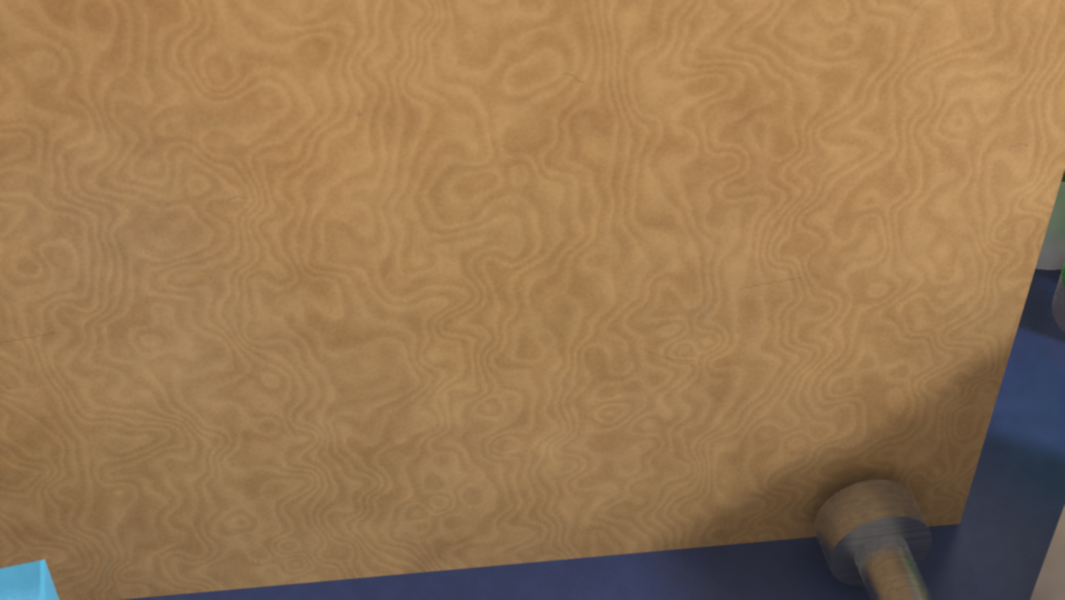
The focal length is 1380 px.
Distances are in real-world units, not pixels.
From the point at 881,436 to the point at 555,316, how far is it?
109 millimetres

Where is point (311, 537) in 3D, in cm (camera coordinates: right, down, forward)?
(-6.3, 6.8, 39.6)

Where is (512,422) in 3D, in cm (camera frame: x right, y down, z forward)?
(-0.5, 3.3, 37.5)

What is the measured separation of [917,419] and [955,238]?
0.213 feet

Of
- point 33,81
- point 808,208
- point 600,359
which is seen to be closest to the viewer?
point 33,81

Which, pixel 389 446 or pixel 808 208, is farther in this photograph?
pixel 389 446

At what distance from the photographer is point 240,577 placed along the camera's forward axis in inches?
15.90

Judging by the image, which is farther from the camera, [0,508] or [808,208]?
[0,508]

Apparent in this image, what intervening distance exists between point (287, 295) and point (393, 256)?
0.093 ft

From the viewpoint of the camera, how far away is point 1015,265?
0.359m

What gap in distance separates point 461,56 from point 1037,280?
0.298 meters

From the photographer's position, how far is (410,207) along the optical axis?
0.326 m

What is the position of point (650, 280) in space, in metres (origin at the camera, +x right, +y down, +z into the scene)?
(0.030, -0.005, 0.348)

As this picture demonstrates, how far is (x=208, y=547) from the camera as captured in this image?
0.394 m

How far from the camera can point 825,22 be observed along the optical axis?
30.6cm

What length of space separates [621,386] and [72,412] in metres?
0.143

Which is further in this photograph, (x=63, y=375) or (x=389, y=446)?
(x=389, y=446)

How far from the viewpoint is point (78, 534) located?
38.4 centimetres

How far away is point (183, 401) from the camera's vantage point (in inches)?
14.06

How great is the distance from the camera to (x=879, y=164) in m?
0.333

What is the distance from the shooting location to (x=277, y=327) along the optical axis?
0.344m

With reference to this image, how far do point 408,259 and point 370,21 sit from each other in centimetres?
6.5

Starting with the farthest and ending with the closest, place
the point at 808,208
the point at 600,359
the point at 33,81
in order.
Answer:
the point at 600,359, the point at 808,208, the point at 33,81
